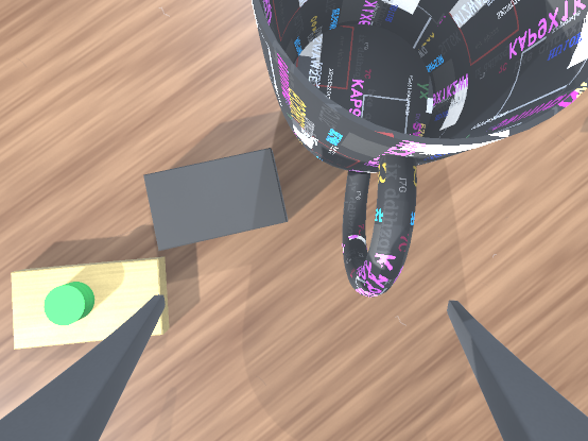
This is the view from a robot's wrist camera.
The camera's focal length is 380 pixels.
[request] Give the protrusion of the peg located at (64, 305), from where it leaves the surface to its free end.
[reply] 0.8 centimeters
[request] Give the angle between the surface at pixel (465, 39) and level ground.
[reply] 87°
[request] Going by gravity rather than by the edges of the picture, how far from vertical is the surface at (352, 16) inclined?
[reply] 7°
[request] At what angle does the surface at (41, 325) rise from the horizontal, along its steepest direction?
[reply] 0°
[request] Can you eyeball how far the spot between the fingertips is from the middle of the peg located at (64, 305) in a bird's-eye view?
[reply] 10.7 centimeters
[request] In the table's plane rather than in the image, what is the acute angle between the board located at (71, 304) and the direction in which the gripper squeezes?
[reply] 6°
